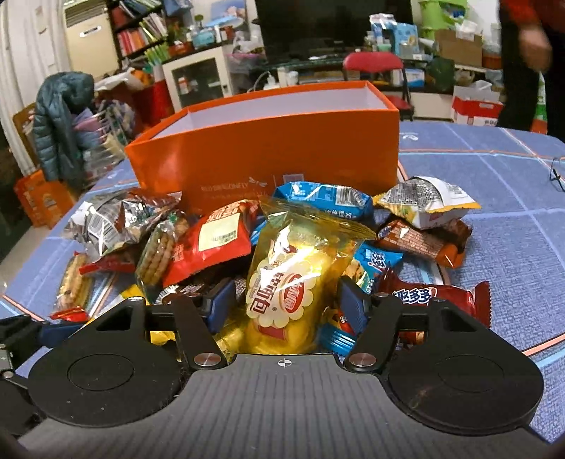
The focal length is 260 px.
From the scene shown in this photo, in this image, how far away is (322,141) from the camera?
227mm

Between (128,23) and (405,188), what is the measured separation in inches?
98.58

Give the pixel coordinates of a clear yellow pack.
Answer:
(290,282)

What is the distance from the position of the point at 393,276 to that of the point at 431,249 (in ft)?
0.137

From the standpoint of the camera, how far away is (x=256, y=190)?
0.875ft

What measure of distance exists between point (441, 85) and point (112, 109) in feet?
6.169

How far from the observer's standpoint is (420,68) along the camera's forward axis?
1.209m

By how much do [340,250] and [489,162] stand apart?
0.348m

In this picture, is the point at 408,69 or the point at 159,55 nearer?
the point at 408,69

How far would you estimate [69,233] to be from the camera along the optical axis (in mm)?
204

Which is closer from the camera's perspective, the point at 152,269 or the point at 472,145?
the point at 152,269

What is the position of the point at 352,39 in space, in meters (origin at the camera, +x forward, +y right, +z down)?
(1.384, 0.418, -1.190)

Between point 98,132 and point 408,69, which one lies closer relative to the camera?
point 98,132

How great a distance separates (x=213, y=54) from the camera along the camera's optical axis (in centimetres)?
139.3

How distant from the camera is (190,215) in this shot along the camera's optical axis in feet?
0.956

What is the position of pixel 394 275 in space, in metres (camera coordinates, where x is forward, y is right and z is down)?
(0.170, 0.074, 0.037)

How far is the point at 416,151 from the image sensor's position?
14.19 inches

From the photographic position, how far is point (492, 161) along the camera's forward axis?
312 mm
